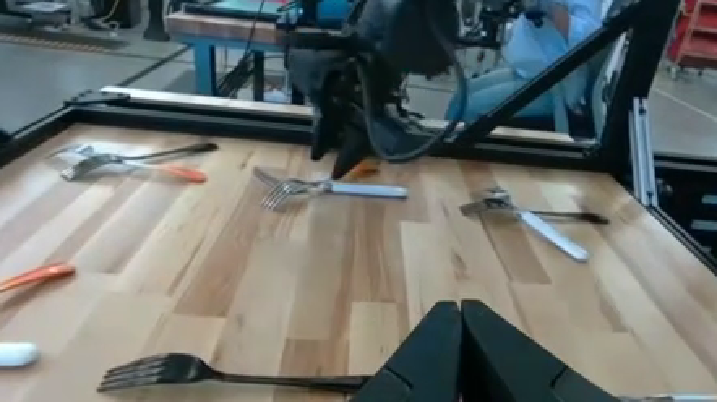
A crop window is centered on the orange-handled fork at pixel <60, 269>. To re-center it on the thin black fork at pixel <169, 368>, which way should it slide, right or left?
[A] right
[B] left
A
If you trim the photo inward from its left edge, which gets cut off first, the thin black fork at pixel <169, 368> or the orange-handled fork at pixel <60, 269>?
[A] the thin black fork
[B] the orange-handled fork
B
